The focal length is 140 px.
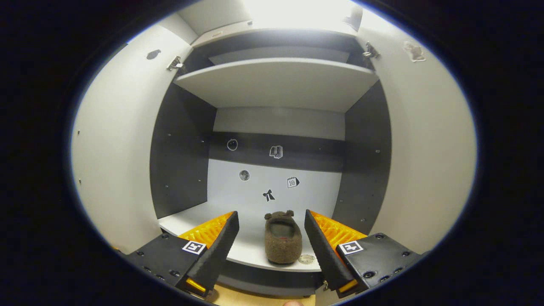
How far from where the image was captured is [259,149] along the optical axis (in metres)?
0.48

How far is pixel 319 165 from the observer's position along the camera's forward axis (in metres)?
0.44

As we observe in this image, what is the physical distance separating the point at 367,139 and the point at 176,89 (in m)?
0.53

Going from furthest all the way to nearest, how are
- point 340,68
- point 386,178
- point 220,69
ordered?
point 220,69 → point 340,68 → point 386,178

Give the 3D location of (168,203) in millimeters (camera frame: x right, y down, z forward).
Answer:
(-301, 154, 281)

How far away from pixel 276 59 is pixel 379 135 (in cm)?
27.6

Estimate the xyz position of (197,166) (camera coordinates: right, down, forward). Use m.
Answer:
(-0.272, 0.043, 0.436)

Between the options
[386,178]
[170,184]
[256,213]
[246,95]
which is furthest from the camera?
[256,213]

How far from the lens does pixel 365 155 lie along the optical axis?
10.75 inches

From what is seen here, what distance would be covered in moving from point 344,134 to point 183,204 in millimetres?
621

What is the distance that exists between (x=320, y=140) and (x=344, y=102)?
0.17m

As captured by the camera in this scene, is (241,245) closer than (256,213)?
Yes

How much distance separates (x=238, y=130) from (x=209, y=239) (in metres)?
0.47

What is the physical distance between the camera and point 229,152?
496mm

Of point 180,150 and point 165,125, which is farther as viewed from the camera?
point 180,150

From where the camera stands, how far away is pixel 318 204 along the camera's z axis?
43.0cm

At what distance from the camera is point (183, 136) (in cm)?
35.0

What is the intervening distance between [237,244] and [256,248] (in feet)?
0.16

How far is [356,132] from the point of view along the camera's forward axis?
328 mm

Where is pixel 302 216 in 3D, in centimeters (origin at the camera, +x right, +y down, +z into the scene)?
(10.8, 24.5, 43.3)

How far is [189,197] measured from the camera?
0.39 m

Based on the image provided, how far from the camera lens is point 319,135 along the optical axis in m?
0.45

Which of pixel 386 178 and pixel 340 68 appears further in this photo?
pixel 340 68
